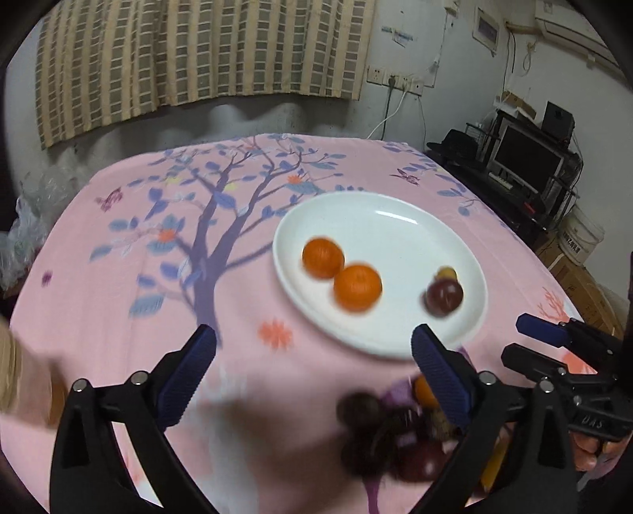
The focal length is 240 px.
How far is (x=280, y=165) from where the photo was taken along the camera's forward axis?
0.436m

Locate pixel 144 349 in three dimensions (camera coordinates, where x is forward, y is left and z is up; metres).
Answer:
(0.170, 0.153, -0.081)

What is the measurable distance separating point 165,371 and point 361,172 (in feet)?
1.581

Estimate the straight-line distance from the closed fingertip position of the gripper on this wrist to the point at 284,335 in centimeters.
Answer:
8.5

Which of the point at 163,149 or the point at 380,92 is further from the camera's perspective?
the point at 380,92

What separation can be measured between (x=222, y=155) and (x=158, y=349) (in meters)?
0.411

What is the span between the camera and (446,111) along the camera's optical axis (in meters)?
1.028

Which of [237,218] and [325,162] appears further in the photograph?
[325,162]

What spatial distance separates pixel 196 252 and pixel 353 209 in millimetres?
217

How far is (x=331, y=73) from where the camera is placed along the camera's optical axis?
73.0 centimetres

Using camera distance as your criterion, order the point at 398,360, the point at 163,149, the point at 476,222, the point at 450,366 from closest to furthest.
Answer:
the point at 450,366, the point at 398,360, the point at 476,222, the point at 163,149

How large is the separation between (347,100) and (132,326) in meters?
1.117

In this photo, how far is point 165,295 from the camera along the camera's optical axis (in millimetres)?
216

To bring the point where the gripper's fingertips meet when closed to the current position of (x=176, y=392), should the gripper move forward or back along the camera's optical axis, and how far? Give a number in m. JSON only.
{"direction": "back", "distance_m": 0.064}

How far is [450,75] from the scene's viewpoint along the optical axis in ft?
2.872

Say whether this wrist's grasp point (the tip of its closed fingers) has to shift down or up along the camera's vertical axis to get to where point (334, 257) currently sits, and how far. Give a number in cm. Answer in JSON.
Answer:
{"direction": "up", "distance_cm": 3.7}

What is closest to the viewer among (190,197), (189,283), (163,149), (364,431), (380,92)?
(364,431)

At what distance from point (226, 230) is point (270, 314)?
13.7 centimetres

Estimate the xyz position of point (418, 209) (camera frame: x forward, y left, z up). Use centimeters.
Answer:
(33.4, -15.7, 7.6)

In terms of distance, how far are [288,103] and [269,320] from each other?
3.135 feet

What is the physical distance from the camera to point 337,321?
213mm

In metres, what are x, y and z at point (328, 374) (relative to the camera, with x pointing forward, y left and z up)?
(0.184, -0.013, -0.093)

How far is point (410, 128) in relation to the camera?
3.522 feet

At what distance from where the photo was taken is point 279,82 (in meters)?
0.754

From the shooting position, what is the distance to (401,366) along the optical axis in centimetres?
19.3

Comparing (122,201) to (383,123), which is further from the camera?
(383,123)

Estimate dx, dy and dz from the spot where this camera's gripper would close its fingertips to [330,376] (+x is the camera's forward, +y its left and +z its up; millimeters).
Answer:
(53, -14, -60)
